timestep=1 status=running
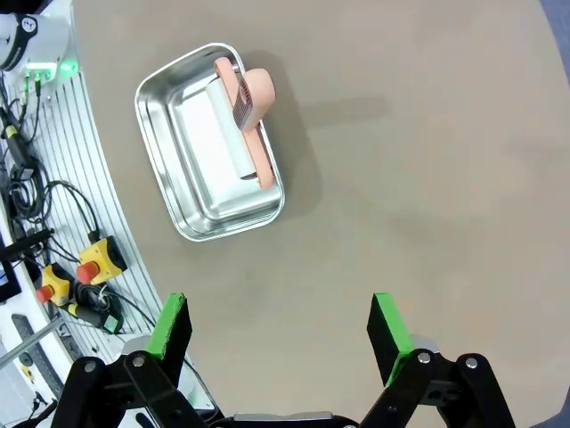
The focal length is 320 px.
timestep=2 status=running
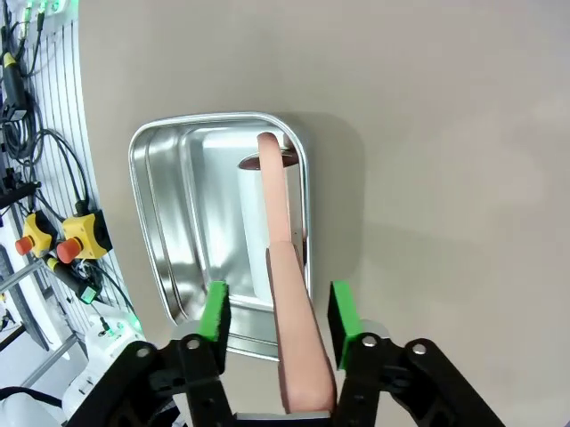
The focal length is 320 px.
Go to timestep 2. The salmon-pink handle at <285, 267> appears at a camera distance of 15 cm.
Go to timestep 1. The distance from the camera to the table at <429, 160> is 31 cm.
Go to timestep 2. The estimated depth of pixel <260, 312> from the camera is 28 cm.
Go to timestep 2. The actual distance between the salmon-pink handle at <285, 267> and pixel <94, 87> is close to 27 cm.
